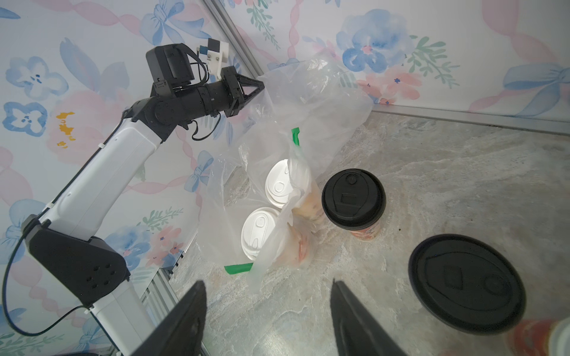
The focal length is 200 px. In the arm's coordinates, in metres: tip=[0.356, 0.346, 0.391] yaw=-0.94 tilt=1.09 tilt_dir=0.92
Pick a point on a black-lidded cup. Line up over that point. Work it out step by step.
Black-lidded cup: pixel (353, 192)
Going straight down, the gripper lands at: (368, 306)
Offset right in the image ≈ 0.030 m (measured parallel to the ground, though from here the point appears left of the landing spot)
Offset up in the image ≈ 0.131 m
Image right, in the arm's axes = (cos(yaw), sin(yaw)) = (cos(-0.94), sin(-0.94)) = (0.590, -0.808)
Image up, in the arm's axes = (-sin(yaw), cos(yaw)) = (0.808, 0.590)
Move = offset right × image right + offset up × image up = 0.030 × (0.590, -0.808) + 0.131 × (0.808, 0.590) = (0.124, 0.053) m
New position = tip + move = (0.356, 0.346) + (0.124, 0.053) = (0.480, 0.399) m
Length of the move = √(0.124² + 0.053²) = 0.135 m
Lined up already (within 0.02 m)? 0.135 ≥ 0.02, so no
